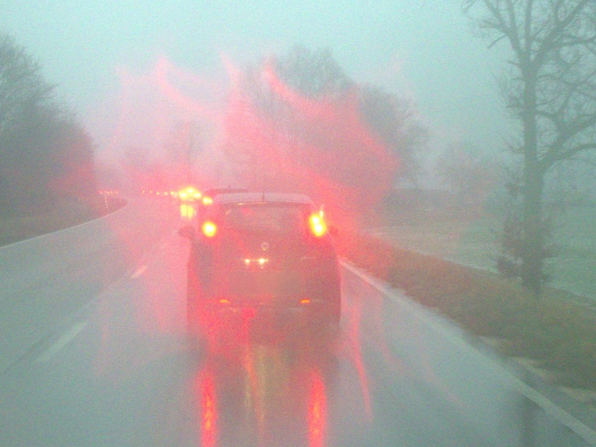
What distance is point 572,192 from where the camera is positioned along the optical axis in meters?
31.6

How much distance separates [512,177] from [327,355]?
1762 centimetres

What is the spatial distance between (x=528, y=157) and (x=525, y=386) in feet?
68.6

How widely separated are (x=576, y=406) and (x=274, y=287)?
483 cm

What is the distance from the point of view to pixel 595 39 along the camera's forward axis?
30359 mm

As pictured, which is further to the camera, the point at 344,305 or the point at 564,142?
the point at 564,142

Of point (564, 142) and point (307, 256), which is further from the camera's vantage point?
point (564, 142)

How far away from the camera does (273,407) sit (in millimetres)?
15495

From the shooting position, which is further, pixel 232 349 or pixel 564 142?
pixel 564 142

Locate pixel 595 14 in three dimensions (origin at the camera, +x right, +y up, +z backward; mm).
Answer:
(6141, 4280, -31748)

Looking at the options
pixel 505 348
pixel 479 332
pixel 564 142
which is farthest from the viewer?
pixel 564 142

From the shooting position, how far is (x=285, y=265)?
15.5 m

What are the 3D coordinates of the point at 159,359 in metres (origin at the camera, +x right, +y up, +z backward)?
(-1.38, -1.35, -15.32)

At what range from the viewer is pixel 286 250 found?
1555 centimetres

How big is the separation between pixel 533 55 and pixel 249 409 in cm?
1780

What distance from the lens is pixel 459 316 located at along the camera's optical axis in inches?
719

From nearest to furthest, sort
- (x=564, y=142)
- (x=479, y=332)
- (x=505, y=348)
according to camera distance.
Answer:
(x=505, y=348)
(x=479, y=332)
(x=564, y=142)

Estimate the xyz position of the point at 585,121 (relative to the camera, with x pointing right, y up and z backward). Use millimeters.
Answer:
(6112, 2147, -32732)

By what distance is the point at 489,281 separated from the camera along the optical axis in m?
21.2

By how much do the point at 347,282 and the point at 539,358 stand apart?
2.58 m

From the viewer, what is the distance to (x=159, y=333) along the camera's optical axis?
1541 cm

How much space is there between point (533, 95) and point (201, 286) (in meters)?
17.4

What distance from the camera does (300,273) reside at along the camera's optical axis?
15522 mm
